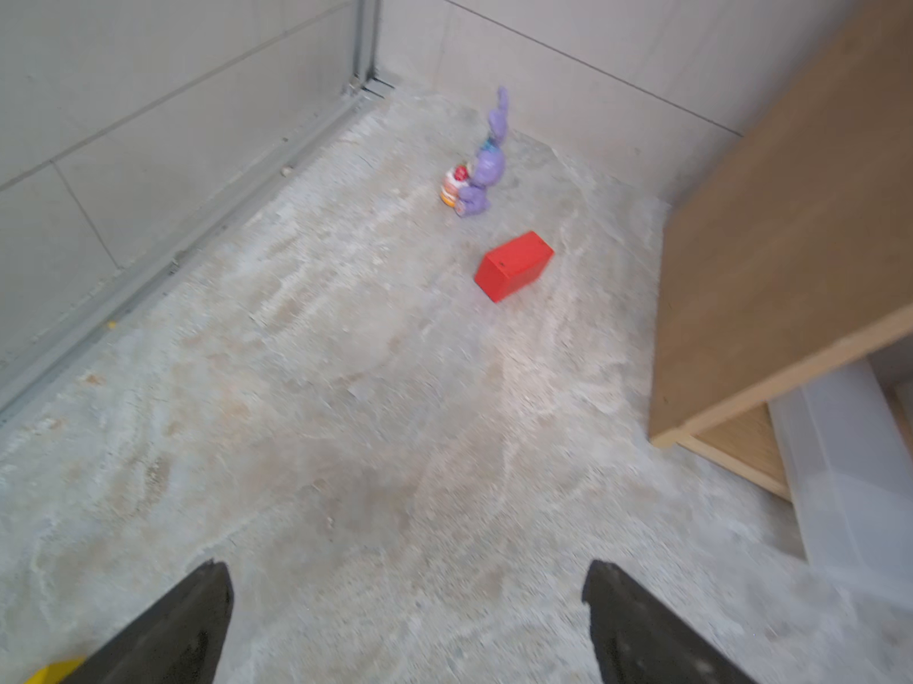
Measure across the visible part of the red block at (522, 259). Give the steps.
Real size ≈ 6.3 cm
Opposite edges: (479, 285), (547, 245)
Apparent size = sqrt((547 - 479)^2 + (285 - 245)^2) = 79 px
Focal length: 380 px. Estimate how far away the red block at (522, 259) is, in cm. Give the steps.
Distance from the camera = focal length * real size / apparent size = 380 * 6.3 / 79 = 30.3 cm
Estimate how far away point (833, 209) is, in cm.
20.2
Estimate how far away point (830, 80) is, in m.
0.252
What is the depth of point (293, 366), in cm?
24.6
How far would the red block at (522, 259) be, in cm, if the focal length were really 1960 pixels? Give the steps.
Distance from the camera = focal length * real size / apparent size = 1960 * 6.3 / 79 = 156.3 cm
